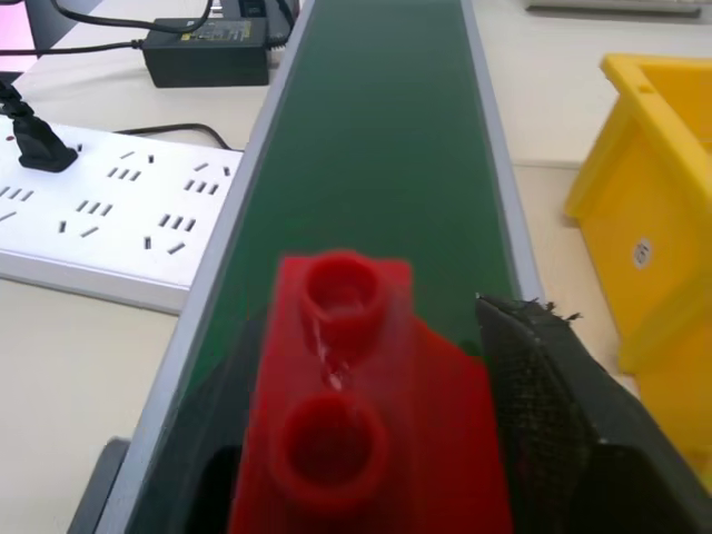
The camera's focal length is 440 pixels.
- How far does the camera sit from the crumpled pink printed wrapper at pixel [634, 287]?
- I don't see the crumpled pink printed wrapper anywhere in the frame.
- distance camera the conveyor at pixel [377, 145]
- 16.0 cm, roughly.
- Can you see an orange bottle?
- no
